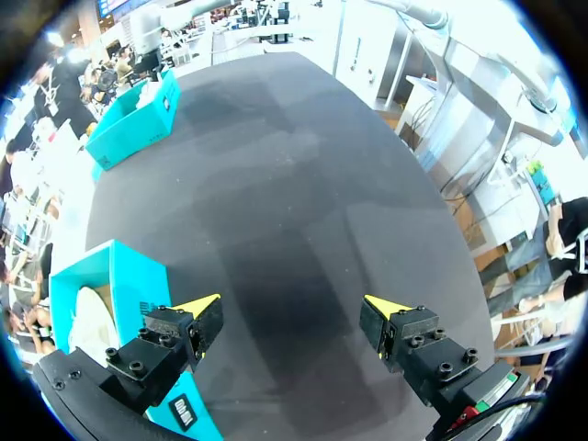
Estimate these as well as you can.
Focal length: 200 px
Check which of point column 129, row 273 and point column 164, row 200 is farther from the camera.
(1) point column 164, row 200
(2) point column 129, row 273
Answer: 1
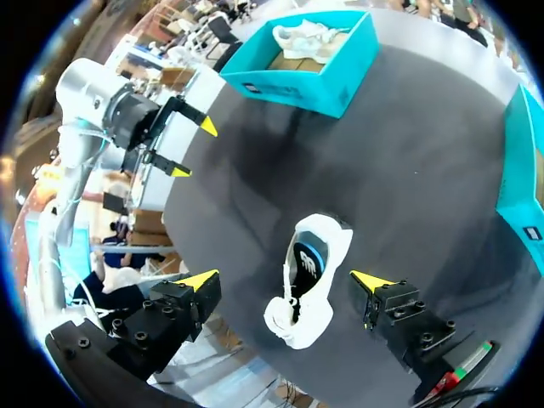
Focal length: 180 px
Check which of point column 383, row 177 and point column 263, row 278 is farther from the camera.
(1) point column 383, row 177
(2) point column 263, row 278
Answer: 2
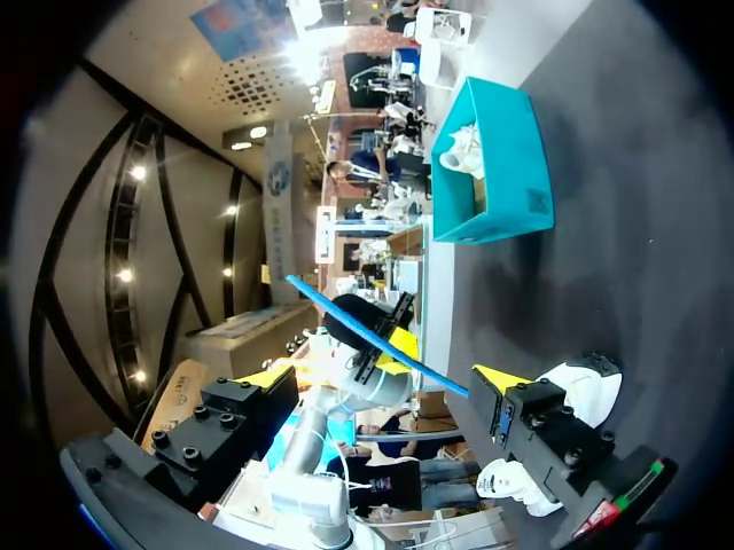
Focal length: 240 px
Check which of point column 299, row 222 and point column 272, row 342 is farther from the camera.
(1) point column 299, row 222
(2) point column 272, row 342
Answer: 1
